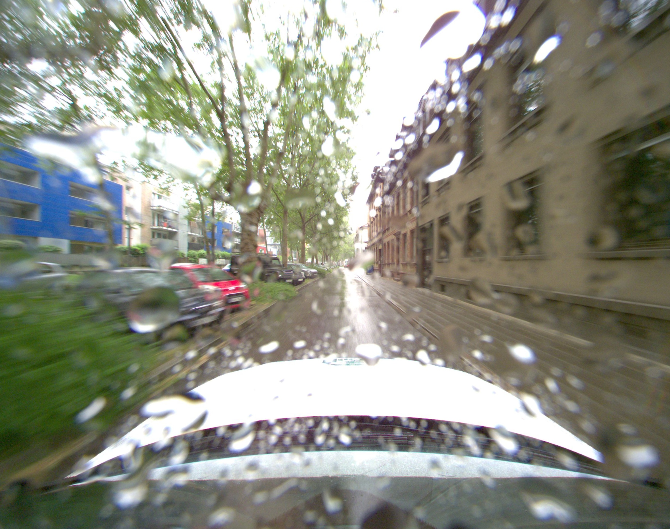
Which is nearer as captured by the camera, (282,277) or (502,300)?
(502,300)

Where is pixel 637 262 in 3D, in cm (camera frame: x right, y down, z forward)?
(446, 0, 375)

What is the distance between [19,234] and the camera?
65.5 ft

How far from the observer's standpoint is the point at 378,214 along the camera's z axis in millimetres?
30317

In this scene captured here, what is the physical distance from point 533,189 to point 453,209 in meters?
3.97

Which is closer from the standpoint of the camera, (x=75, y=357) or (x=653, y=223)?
(x=75, y=357)

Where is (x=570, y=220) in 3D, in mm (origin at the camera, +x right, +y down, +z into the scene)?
(4467, -819, 4854)

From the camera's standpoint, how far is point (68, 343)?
270cm

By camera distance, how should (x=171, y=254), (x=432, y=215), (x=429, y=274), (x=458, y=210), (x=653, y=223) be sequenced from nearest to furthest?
(x=653, y=223) → (x=458, y=210) → (x=432, y=215) → (x=429, y=274) → (x=171, y=254)

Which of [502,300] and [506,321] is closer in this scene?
[506,321]

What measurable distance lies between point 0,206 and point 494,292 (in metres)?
34.6

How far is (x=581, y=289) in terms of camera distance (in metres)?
4.66

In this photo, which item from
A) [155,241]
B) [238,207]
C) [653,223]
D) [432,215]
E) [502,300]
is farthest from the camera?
[155,241]

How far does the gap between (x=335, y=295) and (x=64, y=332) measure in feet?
32.5

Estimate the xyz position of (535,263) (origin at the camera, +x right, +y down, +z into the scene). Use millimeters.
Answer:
(4496, 13, 5751)

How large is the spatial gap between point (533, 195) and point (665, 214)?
262cm

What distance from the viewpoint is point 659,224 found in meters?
3.67

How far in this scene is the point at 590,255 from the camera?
14.4 ft

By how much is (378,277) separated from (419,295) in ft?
47.8

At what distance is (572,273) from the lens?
481cm

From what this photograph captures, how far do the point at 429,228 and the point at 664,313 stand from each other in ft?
34.1

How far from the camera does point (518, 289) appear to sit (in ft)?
20.2

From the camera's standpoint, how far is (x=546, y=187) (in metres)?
5.43
